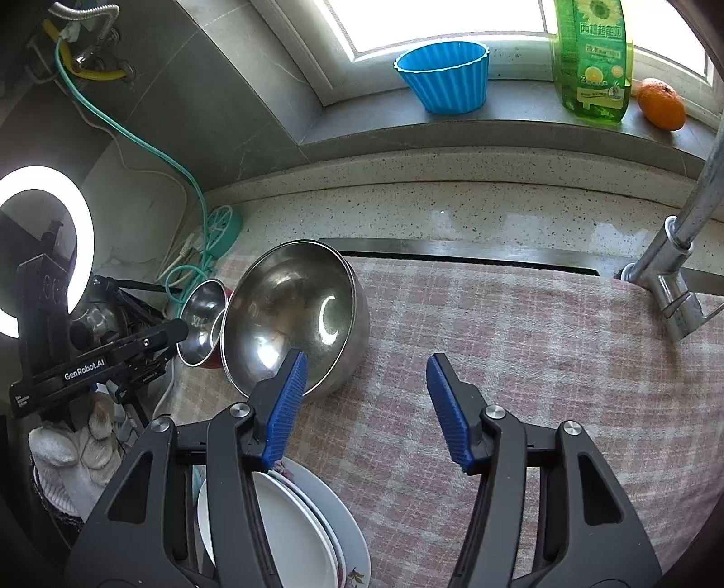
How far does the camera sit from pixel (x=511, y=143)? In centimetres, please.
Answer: Approximately 25.7 centimetres.
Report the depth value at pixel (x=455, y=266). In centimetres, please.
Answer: Approximately 25.7 centimetres.
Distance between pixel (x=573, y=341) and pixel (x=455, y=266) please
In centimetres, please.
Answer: Approximately 13.2 centimetres.
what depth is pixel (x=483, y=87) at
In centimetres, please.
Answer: Approximately 23.3 centimetres.
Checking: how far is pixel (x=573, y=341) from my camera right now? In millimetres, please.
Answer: Approximately 179 millimetres.
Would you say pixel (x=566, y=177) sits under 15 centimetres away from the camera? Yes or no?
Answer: No.
